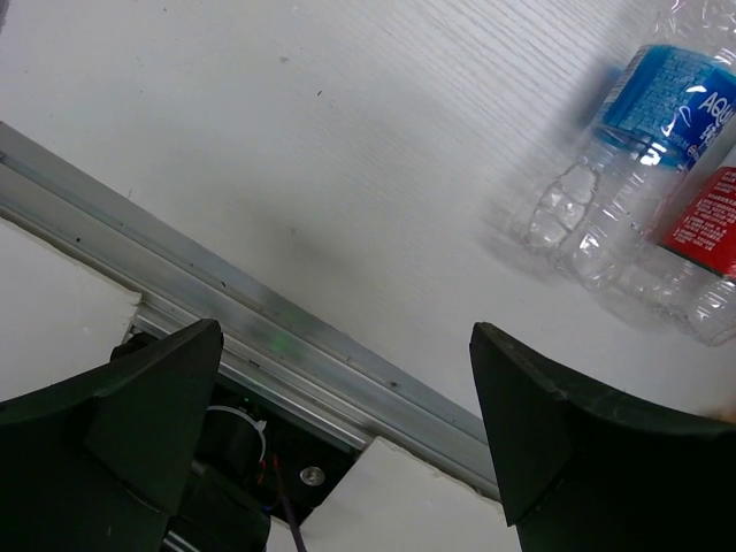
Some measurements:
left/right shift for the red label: right 19 cm
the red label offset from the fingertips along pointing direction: 9 cm
